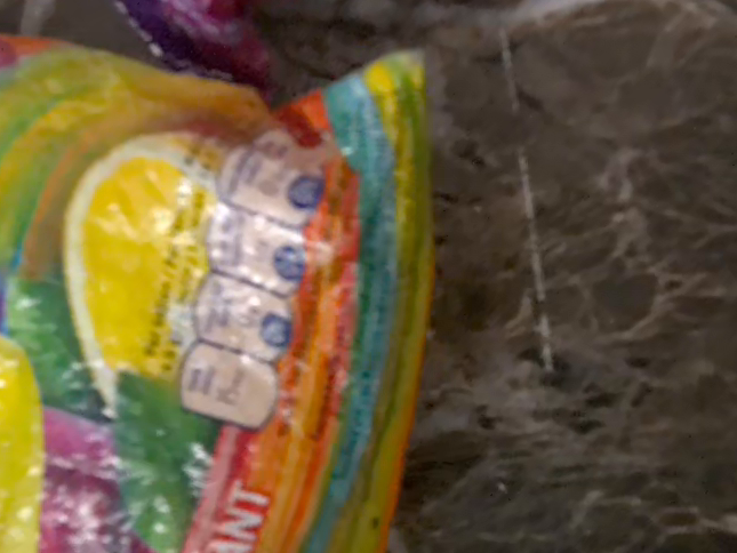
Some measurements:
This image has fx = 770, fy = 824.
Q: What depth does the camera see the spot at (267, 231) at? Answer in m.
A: Maybe 0.090 metres.
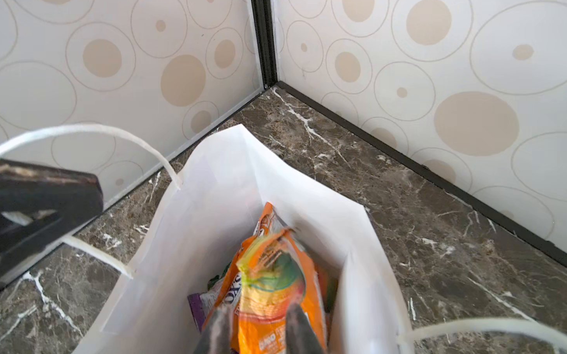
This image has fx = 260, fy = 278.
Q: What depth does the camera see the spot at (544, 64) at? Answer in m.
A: Maybe 0.326 metres.
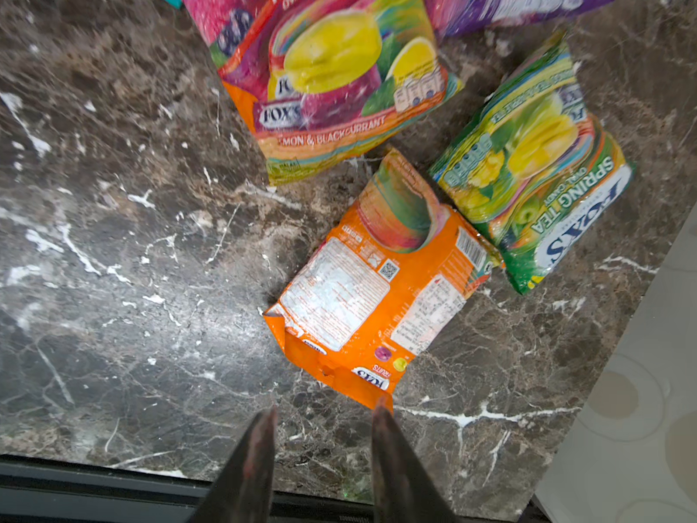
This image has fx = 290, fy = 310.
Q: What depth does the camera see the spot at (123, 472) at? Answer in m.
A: Maybe 0.208 metres.
